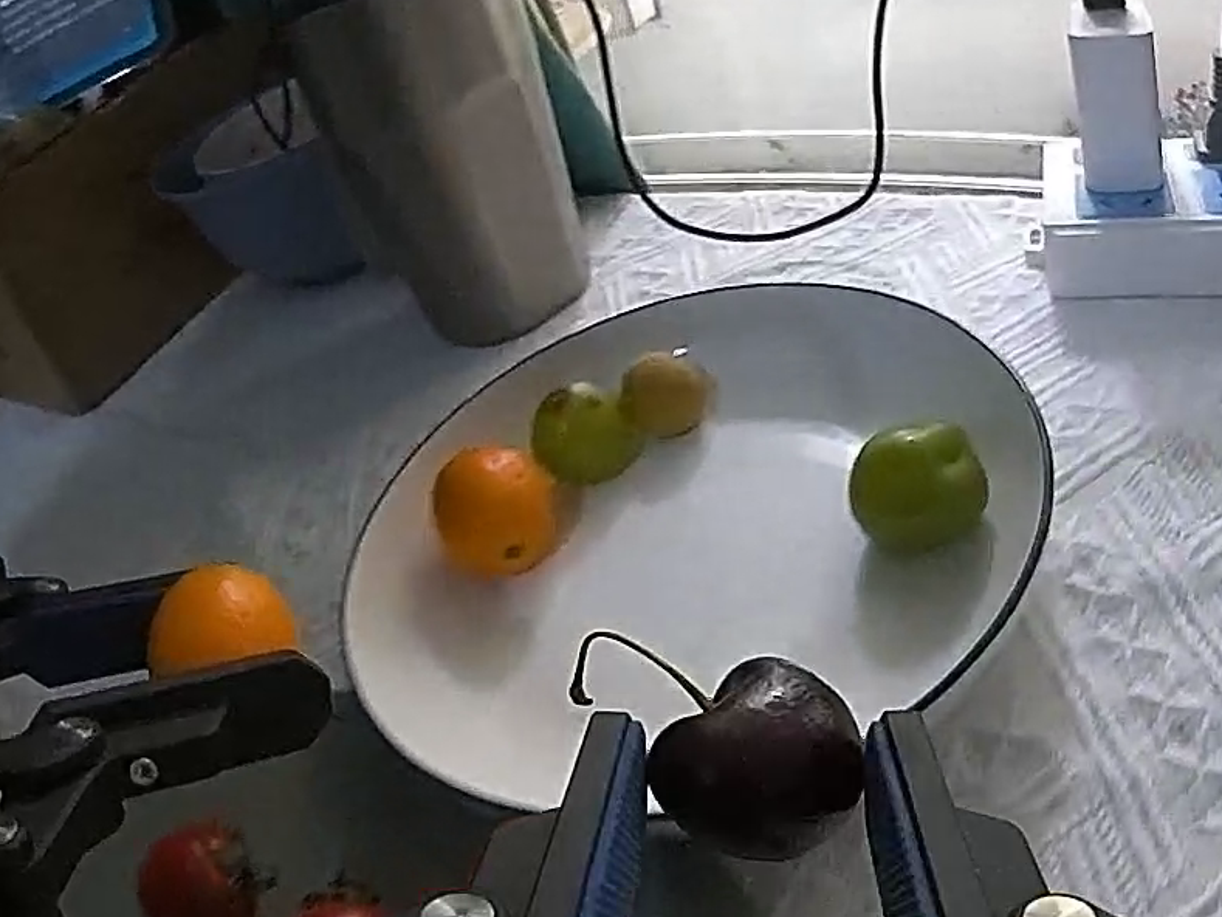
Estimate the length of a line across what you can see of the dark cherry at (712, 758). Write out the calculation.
Physical size ~ 2.2 cm
Edge pixels: (700, 840), (725, 678)
Apparent size = sqrt((725 - 700)**2 + (840 - 678)**2) = 164 px
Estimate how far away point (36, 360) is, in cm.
38.6
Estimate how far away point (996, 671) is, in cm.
19.8
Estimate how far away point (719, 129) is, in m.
1.99
